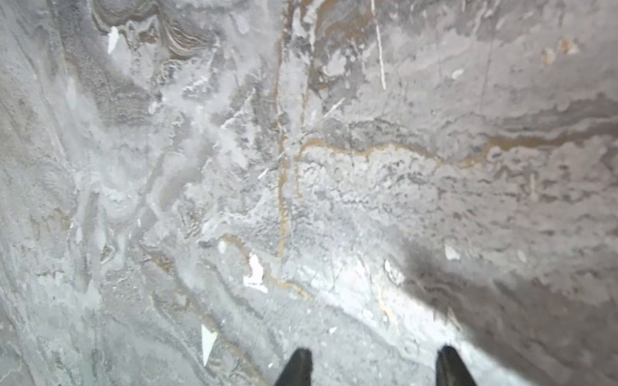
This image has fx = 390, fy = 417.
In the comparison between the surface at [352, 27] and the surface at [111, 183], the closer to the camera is the surface at [352, 27].
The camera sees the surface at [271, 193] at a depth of 0.138 m.
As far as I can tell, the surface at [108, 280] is 0.230 m from the camera.
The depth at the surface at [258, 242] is 0.148 m.
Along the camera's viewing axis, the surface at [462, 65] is 0.086 m out.
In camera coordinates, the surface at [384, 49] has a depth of 0.099 m.
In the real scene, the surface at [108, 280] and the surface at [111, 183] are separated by 0.053 m, point to point.
